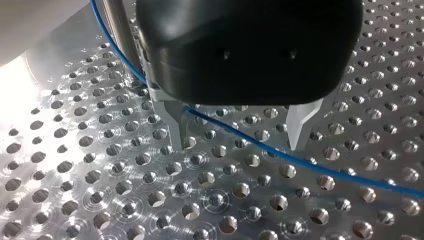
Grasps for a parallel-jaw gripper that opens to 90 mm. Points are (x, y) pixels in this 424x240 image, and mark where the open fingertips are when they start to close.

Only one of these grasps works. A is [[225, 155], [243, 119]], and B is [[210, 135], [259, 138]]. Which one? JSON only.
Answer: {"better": "A", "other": "too_narrow"}

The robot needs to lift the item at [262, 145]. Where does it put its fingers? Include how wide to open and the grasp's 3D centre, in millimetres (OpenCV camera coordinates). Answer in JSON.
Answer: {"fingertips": [[226, 168], [250, 112]], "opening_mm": 44, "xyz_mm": [14, 5, 180]}

